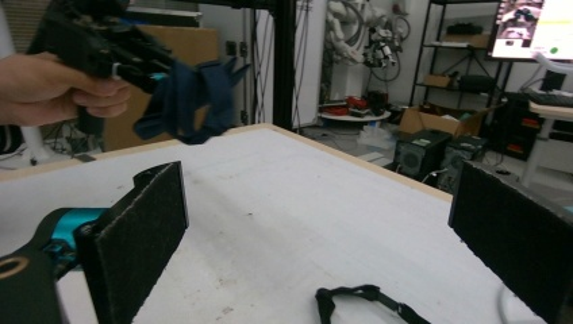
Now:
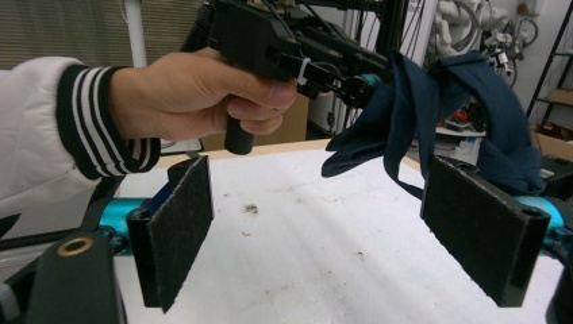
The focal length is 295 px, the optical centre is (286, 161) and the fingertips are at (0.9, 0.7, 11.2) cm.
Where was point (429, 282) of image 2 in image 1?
[307, 225]
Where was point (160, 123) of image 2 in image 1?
[11, 111]
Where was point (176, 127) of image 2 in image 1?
[28, 114]
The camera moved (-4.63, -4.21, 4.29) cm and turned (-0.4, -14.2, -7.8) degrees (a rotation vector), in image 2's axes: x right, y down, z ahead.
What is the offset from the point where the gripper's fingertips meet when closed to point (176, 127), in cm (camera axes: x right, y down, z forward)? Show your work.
In image 1: (28, 114)
Lens distortion: small
With the camera's turn undone = (28, 114) rotated by (0.4, 14.2, 7.8) degrees = (143, 94)
Shift in x = 143 - 176 = -33 px
Pixels from centre = 143 - 286 = -143 px
Depth = (focal length × move right - pixels from centre × move ahead) / shift = (295 × (-4.63) - (-143) × 4.29) / (-33) = (-1365.85 - (-613.47)) / (-33) = -752.38 / (-33) = 22.8 cm
Right of the camera = (x - centre x) × depth / focal length = (176 - 286) × 22.8 / 295 = -8.5 cm
Down from the camera = (y - centre y) × depth / focal length = (127 - 161) × 22.8 / 295 = -2.6 cm
From the fingertips = (right, down, depth) - fingertips = (-8.5, -2.6, 22.8) - (0.9, 0.7, 11.2) = (-9.4, -3.3, 11.6) cm
If I closed now, would that point be between the fingertips? no
